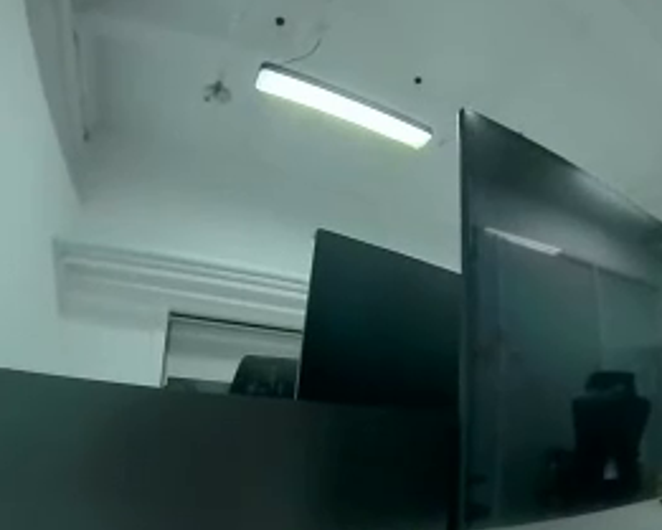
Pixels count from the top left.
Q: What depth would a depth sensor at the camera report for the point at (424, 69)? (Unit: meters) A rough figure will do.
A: Approximately 2.8 m.
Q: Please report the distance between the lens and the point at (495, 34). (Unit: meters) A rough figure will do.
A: It's about 2.4 m away.
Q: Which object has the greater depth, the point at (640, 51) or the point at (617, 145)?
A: The point at (617, 145) is further.
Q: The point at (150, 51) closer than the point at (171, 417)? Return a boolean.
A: False
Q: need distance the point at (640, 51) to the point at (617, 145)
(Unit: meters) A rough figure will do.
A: It comes to 1.0 m.
